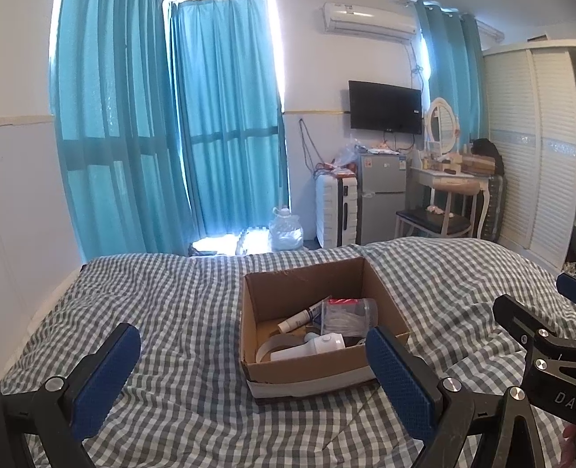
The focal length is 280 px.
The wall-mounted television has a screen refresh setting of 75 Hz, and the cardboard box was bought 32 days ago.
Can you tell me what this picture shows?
A cardboard box holding a few assorted items sits on a bed with a checked cover, with dark robot arms at the edges and a bedroom with blue curtains behind.

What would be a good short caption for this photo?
Open box on a checked bed

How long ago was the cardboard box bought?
32 days ago

I'm trying to tell which is farther from the camera, the suitcase seen at (x=336, y=210) or the open cardboard box seen at (x=299, y=286).
The suitcase

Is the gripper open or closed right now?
Open

If I'm looking through this camera, how far away is the grey checked bed seen at (x=183, y=313)? A rough figure will do.
516 mm

